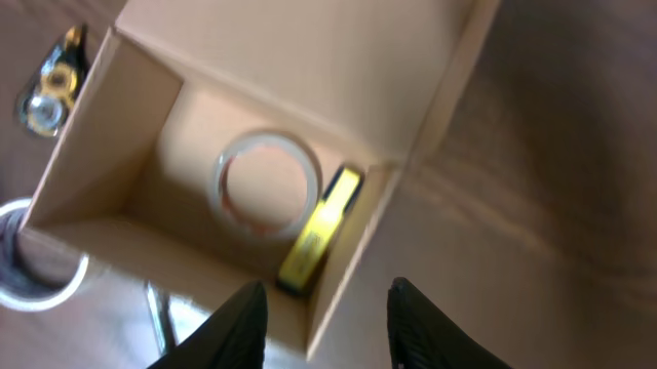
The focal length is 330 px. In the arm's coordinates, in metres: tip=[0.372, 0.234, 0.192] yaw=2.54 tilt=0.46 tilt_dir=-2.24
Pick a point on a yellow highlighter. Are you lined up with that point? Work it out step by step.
Yellow highlighter: at (295, 273)
Where the gripper would land: (318, 230)
Offset right in the image: about -0.020 m
Offset up in the image: about -0.038 m
Image right, in the arm's axes = (cos(yaw), sin(yaw)) = (cos(2.54), sin(2.54)) = (-0.824, 0.566)
Image up, in the arm's axes = (-sin(yaw), cos(yaw)) = (-0.566, -0.824)
Move = offset right * image right + offset up * image up = -0.020 * (-0.824, 0.566) + (-0.038) * (-0.566, -0.824) = (0.038, 0.020) m
Target = tip + move = (0.372, 0.234) + (0.038, 0.020) = (0.410, 0.254) m
Distance to move = sqrt(0.038^2 + 0.020^2) = 0.043 m
Lined up (within 0.02 m)? 0.043 >= 0.02, so no
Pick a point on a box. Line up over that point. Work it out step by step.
Box: at (341, 72)
Where the gripper would land: (318, 230)
Offset right in the image: about 0.012 m
Offset up in the image: about 0.106 m
Image right, in the arm's axes = (cos(yaw), sin(yaw)) = (cos(2.54), sin(2.54)) = (-0.824, 0.566)
Image up, in the arm's axes = (-sin(yaw), cos(yaw)) = (-0.566, -0.824)
Move = offset right * image right + offset up * image up = 0.012 * (-0.824, 0.566) + 0.106 * (-0.566, -0.824) = (-0.070, -0.081) m
Target = tip + move = (0.372, 0.234) + (-0.070, -0.081) = (0.302, 0.153) m
Distance to move = sqrt((-0.070)^2 + (-0.081)^2) = 0.107 m
Lined up to begin with (within 0.02 m)? 0.107 >= 0.02, so no
